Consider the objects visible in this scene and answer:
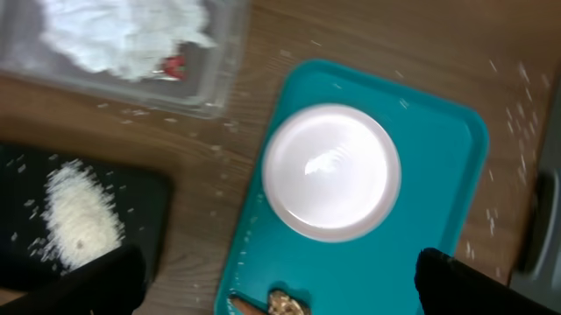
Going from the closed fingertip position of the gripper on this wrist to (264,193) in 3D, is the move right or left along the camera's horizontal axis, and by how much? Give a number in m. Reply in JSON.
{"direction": "left", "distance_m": 0.024}

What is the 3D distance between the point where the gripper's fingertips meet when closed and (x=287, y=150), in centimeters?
30.9

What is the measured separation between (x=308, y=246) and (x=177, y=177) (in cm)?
21.2

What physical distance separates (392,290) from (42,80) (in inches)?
23.06

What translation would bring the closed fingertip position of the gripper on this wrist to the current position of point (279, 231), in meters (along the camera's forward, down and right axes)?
(0.315, 0.072, -0.003)

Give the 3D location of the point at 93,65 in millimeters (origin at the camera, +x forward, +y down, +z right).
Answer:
(386, -128, -258)

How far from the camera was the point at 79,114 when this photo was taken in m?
0.400

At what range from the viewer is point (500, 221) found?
0.421 m

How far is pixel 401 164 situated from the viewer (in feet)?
1.354

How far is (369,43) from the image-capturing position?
0.411 meters

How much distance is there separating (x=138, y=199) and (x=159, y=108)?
13.1cm

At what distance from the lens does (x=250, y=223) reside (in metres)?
0.407

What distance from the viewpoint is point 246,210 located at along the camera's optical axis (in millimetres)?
404

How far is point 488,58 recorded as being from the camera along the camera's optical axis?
0.417 metres

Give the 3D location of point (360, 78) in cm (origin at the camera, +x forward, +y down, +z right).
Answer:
(40.0, -11.3, 11.1)

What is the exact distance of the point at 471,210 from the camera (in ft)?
1.378

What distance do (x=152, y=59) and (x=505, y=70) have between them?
50.0 centimetres

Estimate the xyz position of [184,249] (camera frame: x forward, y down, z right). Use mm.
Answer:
(409, 132, -140)

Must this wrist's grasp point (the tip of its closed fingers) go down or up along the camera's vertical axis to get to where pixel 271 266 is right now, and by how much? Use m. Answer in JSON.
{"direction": "down", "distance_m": 0.123}

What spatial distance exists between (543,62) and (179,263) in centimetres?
61.3

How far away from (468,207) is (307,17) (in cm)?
36.3

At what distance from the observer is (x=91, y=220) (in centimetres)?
39.8
